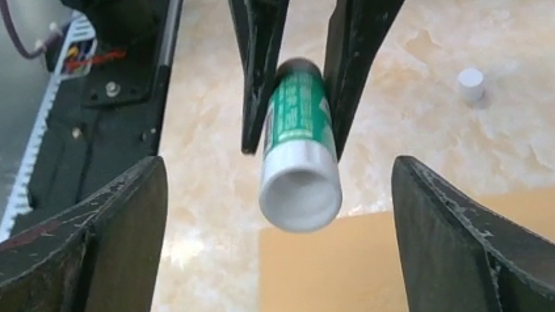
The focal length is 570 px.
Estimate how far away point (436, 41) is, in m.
0.52
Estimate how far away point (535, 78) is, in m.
0.47
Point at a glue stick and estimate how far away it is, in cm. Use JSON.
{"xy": [301, 182], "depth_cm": 13.2}
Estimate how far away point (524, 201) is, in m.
0.40
